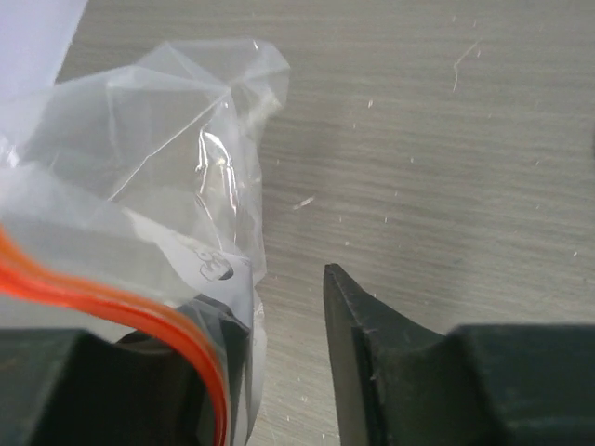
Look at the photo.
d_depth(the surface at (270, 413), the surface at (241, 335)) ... 215 millimetres
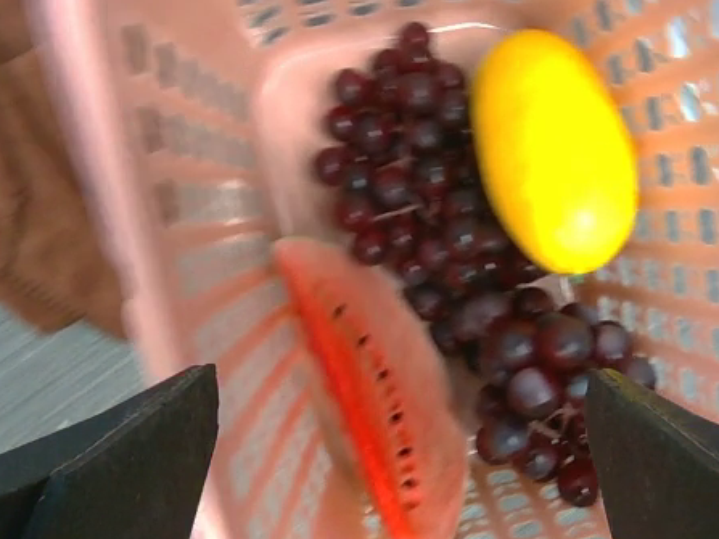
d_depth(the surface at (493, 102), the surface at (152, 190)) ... 70 millimetres
